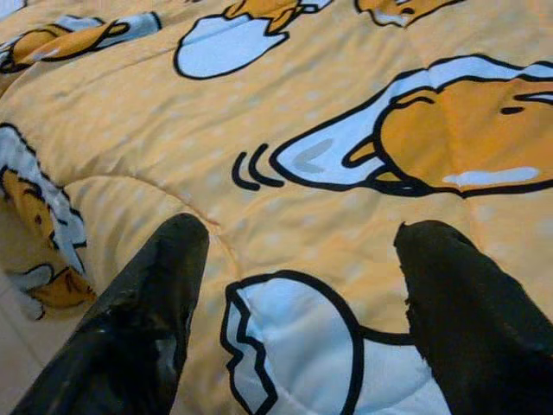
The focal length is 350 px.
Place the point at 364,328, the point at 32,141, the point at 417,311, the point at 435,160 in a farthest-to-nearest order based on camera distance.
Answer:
the point at 32,141
the point at 435,160
the point at 364,328
the point at 417,311

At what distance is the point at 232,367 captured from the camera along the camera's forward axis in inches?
8.31

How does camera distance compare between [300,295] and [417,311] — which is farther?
[300,295]

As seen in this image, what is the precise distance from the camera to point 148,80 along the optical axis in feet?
1.182

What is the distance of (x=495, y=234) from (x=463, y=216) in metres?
0.018

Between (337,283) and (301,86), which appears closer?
(337,283)

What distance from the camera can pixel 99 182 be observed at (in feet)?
1.015

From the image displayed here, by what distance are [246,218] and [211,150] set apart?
0.073 meters

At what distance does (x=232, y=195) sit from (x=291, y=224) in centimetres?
5.1

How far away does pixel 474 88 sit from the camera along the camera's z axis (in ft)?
0.834

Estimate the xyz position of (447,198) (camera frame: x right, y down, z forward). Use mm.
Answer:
(103, -4, 209)

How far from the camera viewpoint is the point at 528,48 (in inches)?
10.72

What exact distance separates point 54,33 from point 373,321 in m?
0.506

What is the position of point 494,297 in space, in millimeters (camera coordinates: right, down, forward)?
(41, 18, 66)

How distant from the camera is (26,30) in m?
0.468

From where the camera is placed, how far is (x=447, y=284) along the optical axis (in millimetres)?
77

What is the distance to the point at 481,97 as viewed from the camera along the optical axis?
0.813 feet

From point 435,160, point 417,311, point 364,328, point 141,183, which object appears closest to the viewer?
point 417,311

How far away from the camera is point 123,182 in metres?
0.294

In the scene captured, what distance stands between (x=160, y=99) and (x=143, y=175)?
0.090 metres

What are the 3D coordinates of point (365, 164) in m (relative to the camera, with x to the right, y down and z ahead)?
(0.061, -0.027, 0.236)

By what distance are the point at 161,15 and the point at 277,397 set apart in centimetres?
43.4
